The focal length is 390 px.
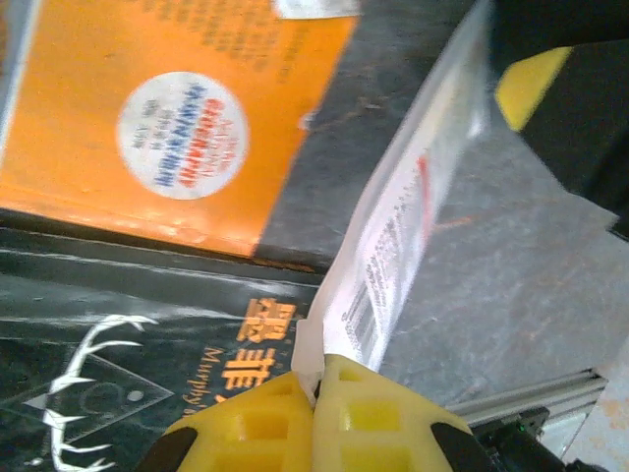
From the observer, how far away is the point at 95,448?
0.595 feet

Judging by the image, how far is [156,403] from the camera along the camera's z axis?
0.189m

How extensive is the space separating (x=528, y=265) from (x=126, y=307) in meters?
0.339

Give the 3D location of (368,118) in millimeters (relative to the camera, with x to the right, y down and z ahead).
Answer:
(31, -62, 202)

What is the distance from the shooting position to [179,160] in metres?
0.155

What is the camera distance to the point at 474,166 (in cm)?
26.0

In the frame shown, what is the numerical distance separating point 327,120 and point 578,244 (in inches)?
13.25

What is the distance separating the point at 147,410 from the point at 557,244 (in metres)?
0.372

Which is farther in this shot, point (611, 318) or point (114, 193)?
point (611, 318)

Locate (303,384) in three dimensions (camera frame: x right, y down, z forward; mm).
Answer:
(-1, 30, 78)

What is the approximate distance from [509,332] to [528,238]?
0.112 meters

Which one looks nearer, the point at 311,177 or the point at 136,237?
the point at 136,237

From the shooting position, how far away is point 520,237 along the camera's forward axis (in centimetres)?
32.7

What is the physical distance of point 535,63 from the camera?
0.160 meters

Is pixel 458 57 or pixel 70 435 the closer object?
pixel 70 435

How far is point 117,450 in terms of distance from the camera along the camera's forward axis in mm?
188

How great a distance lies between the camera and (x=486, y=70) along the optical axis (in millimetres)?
229

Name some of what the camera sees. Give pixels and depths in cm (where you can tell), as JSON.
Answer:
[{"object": "thin white packet", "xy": [393, 246]}, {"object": "orange book", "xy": [177, 118], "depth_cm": 14.8}, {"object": "black book", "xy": [128, 334], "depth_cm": 16.7}]
